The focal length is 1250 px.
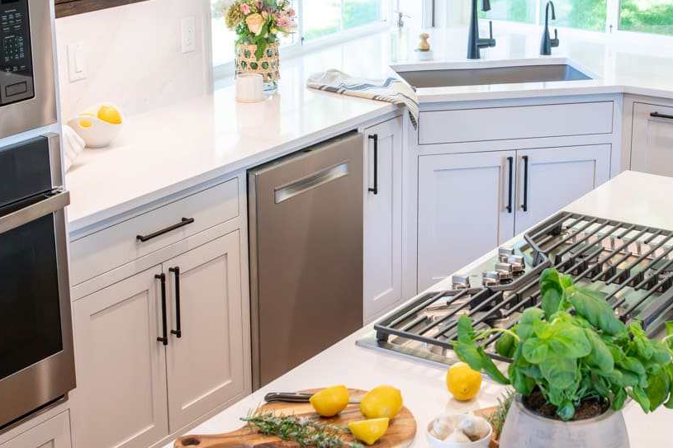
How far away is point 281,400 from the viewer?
7.06 ft

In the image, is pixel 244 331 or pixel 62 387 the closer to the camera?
pixel 62 387

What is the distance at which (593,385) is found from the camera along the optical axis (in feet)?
5.70

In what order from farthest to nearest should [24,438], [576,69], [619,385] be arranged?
[576,69]
[24,438]
[619,385]

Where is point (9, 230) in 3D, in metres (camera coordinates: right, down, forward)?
(-0.73, 0.01, 2.86)

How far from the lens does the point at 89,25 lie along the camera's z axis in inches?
151

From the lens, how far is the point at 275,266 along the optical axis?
3784 mm

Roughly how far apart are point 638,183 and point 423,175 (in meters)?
1.16

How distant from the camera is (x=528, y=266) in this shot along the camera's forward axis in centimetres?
259

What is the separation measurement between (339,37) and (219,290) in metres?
1.89

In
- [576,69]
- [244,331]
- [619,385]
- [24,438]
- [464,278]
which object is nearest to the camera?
[619,385]

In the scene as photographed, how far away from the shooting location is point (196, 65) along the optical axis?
4.27 m

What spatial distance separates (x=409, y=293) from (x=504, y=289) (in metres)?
2.06

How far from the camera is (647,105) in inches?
175

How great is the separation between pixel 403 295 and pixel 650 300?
2118mm

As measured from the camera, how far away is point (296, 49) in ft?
16.2

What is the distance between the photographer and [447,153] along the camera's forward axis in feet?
14.3

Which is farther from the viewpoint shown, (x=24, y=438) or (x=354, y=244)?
(x=354, y=244)

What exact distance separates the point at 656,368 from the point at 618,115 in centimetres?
285

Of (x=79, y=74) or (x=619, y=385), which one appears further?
(x=79, y=74)

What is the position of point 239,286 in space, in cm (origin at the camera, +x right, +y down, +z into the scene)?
(-28, 18, 367)

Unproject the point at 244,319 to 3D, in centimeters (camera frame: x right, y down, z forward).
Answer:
(-27, 28, 373)

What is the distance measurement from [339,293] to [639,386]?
7.93 feet
